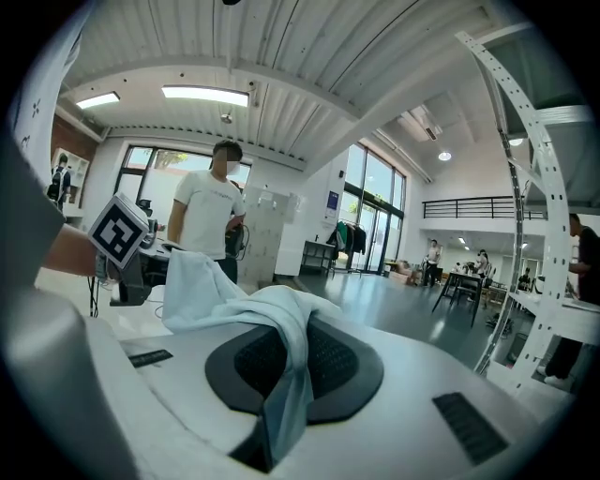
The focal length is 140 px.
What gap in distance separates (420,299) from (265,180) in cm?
428.6

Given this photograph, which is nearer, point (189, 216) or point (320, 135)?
point (189, 216)

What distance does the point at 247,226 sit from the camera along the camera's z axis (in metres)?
2.521

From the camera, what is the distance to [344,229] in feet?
11.574

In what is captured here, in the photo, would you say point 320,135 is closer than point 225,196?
No

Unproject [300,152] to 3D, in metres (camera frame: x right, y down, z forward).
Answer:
(0.005, -1.879, 2.778)

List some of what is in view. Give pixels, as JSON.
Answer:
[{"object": "ribbed ceiling", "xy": [280, 56]}, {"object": "strip", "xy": [280, 402]}, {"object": "cloth", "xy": [234, 301]}]

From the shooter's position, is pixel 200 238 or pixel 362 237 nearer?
pixel 200 238

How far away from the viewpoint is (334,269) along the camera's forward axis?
3.754m

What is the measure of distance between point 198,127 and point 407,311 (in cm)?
510.2

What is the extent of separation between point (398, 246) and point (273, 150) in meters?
5.767

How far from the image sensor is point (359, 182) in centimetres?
423.0

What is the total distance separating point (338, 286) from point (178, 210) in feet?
9.007

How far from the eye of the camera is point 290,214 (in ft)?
9.201

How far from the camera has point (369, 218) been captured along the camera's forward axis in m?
4.523

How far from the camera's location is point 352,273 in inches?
168.93

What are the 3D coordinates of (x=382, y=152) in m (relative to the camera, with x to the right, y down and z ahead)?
(3.015, -3.202, 4.307)

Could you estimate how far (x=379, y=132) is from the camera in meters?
3.750
